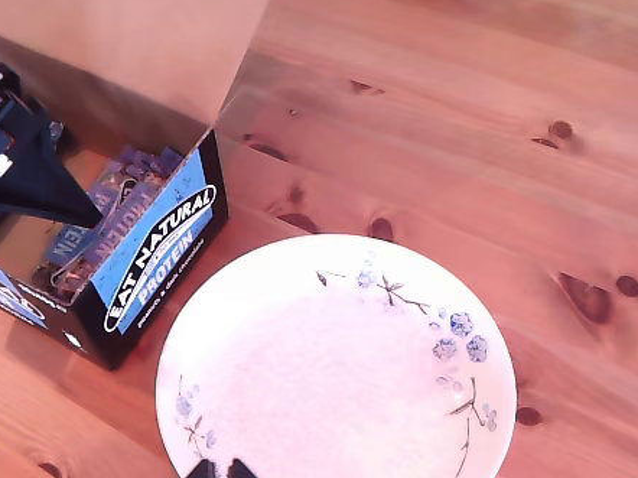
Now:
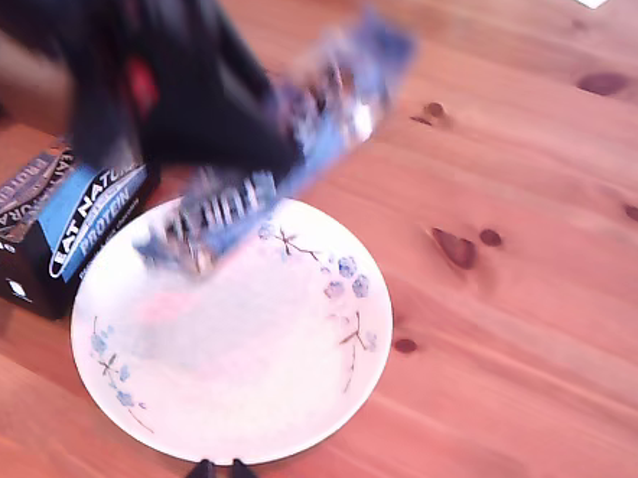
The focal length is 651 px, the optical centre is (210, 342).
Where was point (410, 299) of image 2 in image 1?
[533, 359]
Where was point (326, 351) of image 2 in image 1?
[435, 422]
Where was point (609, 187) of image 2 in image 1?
out of view
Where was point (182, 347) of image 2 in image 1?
[273, 410]
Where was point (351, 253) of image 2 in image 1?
[466, 309]
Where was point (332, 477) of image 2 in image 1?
out of view
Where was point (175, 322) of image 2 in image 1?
[265, 381]
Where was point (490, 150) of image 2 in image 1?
[629, 180]
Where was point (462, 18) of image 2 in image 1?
[595, 18]
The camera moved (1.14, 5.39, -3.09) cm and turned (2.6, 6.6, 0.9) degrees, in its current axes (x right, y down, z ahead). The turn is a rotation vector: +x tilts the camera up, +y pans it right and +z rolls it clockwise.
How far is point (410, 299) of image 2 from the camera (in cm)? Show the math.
Same point in image 1: (533, 359)
Lens distortion: small
Without the rotation = (533, 359) rotated by (-2.6, -6.6, -0.9) degrees = (445, 383)
Parallax in y = 383 − 299 = 84 px
Pixels from centre = 383 − 342 = 41 px
Depth = (focal length × move down − pixels from centre × move ahead) / parallax = (651 × 5.39 − 41 × (-3.09)) / 84 = (3508.89 − (-126.69)) / 84 = 3635.58 / 84 = 43.3 cm
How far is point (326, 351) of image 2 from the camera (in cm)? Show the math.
Same point in image 1: (435, 422)
Lens distortion: small
Without the rotation = (435, 422) rotated by (-2.6, -6.6, -0.9) degrees = (356, 446)
Parallax in y = 446 − 351 = 95 px
Pixels from centre = 446 − 342 = 104 px
Depth = (focal length × move down − pixels from centre × move ahead) / parallax = (651 × 5.39 − 104 × (-3.09)) / 95 = (3508.89 − (-321.36)) / 95 = 3830.25 / 95 = 40.3 cm
